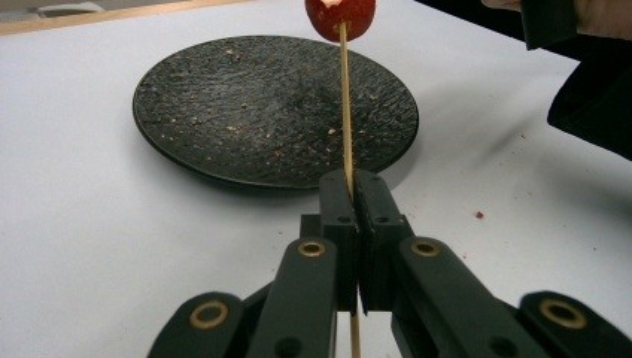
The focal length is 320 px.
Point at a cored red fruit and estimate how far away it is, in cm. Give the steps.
Position in the image: (356, 15)
Endpoints: (312, 20), (371, 20)
Apparent span = 371 − 312 = 59 px
True span ≈ 3.3 cm
Depth = focal length × true span ÷ apparent span = 320 × 3.3 ÷ 59 = 17.9 cm
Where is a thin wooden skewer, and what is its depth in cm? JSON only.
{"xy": [343, 33], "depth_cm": 17.2}
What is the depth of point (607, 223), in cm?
21.5
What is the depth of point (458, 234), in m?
0.195
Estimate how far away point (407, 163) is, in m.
0.240
